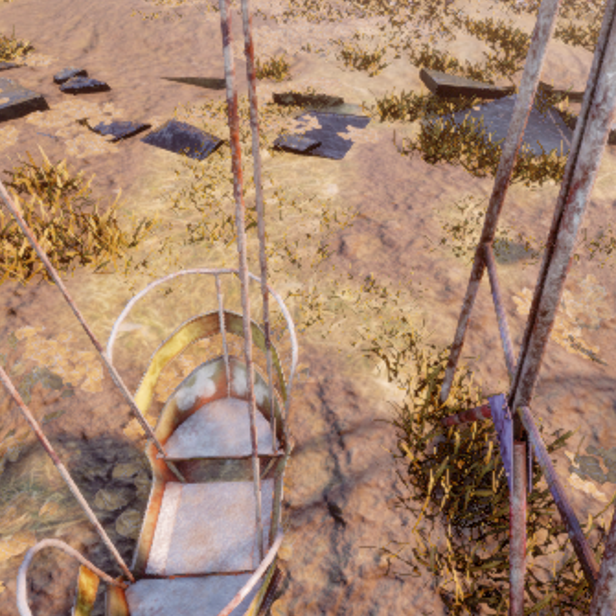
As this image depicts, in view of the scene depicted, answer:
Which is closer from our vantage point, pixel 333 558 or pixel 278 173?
pixel 333 558

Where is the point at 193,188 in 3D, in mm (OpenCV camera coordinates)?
(-1394, -1563, 7918)

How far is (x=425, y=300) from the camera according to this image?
20.1ft

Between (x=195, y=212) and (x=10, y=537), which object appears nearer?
(x=10, y=537)

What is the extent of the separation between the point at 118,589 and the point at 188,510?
2.29 ft

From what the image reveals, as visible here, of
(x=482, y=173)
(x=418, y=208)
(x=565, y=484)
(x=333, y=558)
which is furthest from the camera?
(x=482, y=173)

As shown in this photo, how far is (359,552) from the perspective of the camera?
4.22m

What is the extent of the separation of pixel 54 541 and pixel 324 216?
197 inches

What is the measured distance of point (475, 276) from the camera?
3.57 meters

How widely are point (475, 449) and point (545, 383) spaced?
4.05 feet

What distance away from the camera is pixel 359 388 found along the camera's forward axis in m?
5.26

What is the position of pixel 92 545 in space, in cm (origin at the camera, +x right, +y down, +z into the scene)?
(-147, 168, 463)

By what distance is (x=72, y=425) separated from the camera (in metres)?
5.38

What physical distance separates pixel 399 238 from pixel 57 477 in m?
4.23

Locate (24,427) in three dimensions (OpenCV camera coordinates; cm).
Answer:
(-234, 100, 560)

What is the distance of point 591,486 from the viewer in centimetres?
455

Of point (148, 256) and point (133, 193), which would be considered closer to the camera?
point (148, 256)

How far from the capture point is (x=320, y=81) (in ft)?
36.5

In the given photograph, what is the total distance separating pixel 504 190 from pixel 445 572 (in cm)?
264

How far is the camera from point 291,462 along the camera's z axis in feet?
16.0

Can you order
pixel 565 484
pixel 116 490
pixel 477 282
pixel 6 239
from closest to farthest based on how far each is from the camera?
pixel 477 282
pixel 565 484
pixel 116 490
pixel 6 239

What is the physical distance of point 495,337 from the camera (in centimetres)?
573

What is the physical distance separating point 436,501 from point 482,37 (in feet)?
36.0
